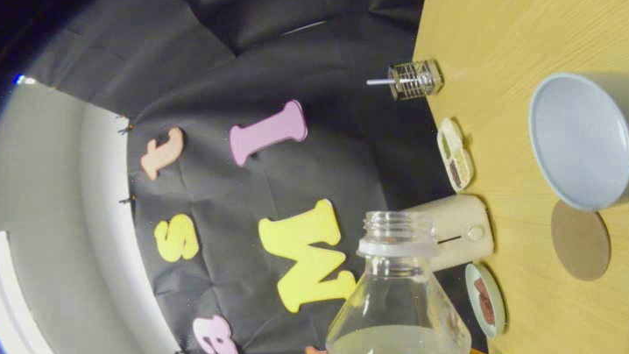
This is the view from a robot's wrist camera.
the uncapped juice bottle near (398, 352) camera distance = 8 centimeters
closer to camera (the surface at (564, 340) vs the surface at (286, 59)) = the surface at (564, 340)
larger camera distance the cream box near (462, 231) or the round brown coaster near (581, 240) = the cream box
